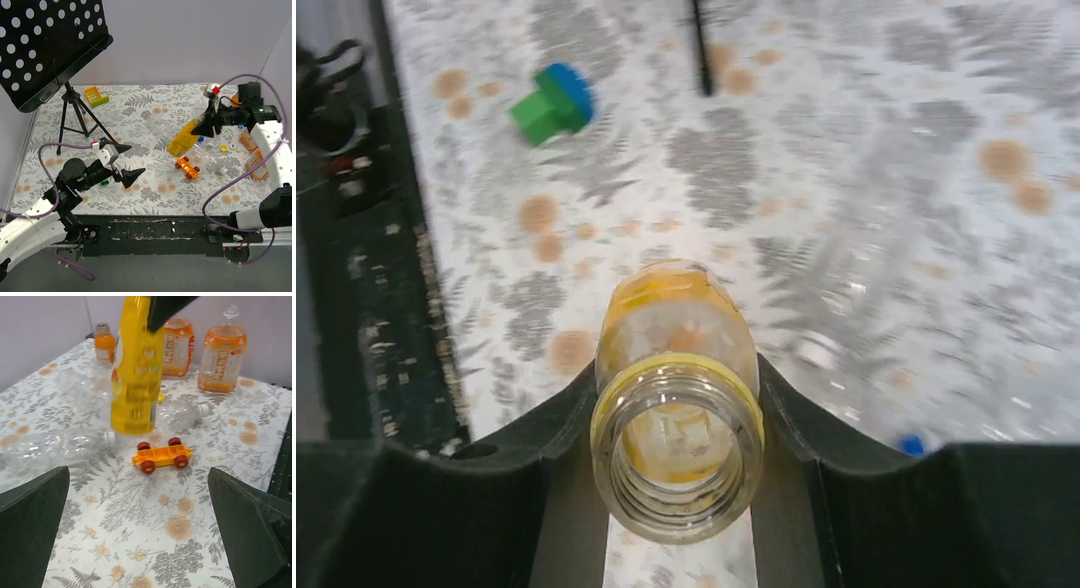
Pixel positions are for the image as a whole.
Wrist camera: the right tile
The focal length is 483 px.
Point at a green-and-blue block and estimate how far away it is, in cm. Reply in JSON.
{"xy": [552, 99], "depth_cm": 47.2}
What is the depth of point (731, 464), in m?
0.11
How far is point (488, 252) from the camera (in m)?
0.47
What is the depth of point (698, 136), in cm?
46.9
